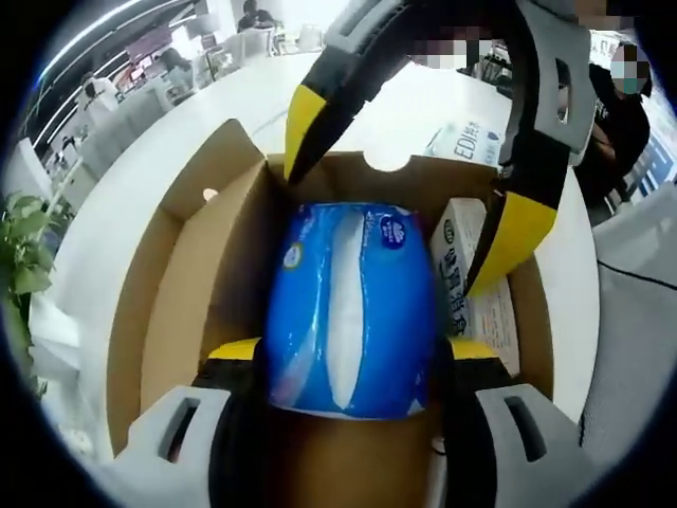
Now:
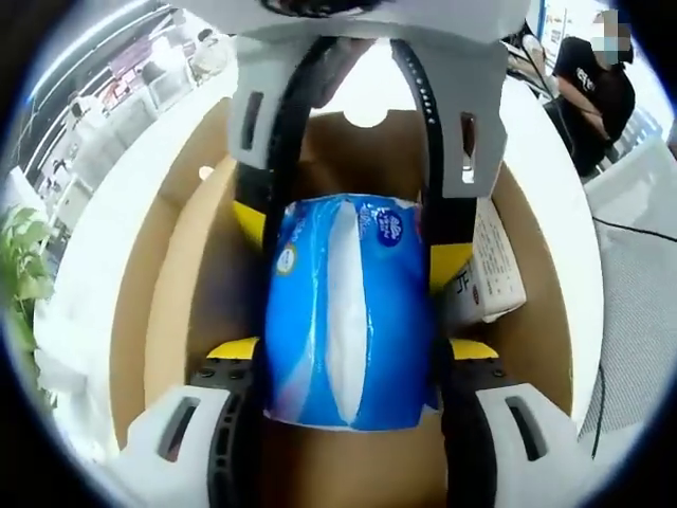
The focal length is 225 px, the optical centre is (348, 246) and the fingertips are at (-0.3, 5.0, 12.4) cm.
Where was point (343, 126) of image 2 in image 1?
[360, 167]
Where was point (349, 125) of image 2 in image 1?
[367, 167]
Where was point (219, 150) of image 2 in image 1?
[225, 173]
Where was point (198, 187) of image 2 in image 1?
[202, 207]
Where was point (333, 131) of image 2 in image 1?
[349, 171]
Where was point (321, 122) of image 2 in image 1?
[335, 161]
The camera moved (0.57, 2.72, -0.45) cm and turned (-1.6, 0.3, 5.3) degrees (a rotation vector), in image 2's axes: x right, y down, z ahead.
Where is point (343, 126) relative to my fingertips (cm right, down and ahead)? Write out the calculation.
Match in image 1: (360, 167)
Lens distortion: too large to triangulate
Depth by eye ≈ 13.3 cm
Right of the camera ≈ -0.3 cm
Down from the camera ≈ -7.9 cm
From the fingertips = (right, down, depth) - fingertips = (-0.3, -7.9, 13.3) - (-0.3, 5.0, 12.4) = (0.0, -12.9, 0.9) cm
Between the fingers? no
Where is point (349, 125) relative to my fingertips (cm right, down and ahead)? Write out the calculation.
Match in image 1: (367, 167)
Lens distortion: too large to triangulate
Depth by eye ≈ 13.3 cm
Right of the camera ≈ 0.1 cm
Down from the camera ≈ -7.9 cm
From the fingertips = (right, down, depth) - fingertips = (0.1, -7.9, 13.3) - (-0.3, 5.0, 12.4) = (0.4, -12.9, 0.9) cm
Between the fingers? no
